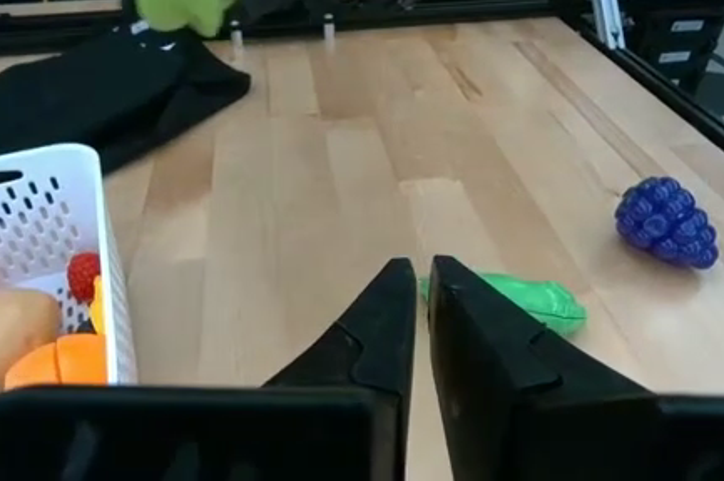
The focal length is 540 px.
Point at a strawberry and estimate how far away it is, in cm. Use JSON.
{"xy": [82, 271], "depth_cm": 31.2}
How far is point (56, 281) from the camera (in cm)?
32.8
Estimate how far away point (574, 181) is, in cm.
42.1
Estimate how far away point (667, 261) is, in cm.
34.4
